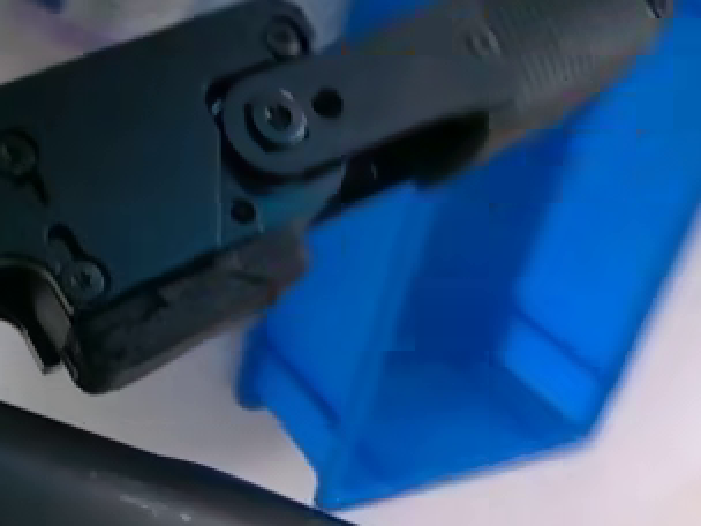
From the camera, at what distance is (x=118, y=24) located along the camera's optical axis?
22.5 cm

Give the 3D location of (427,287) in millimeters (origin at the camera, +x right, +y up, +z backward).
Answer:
(32, -10, -371)

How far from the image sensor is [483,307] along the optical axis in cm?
39.1

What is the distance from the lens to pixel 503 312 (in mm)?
397

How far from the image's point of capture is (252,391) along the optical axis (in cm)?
33.7

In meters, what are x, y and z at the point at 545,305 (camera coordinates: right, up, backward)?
(0.083, -0.018, -0.386)

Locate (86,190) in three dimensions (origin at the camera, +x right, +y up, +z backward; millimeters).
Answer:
(-22, 6, -77)

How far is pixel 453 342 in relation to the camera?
0.39 meters

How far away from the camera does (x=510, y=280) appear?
39.0 centimetres

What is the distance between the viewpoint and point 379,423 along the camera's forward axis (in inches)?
13.27

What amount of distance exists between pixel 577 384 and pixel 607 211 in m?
0.07

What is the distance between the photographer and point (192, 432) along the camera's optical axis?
1.129 feet

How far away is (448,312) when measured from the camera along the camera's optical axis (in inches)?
15.07
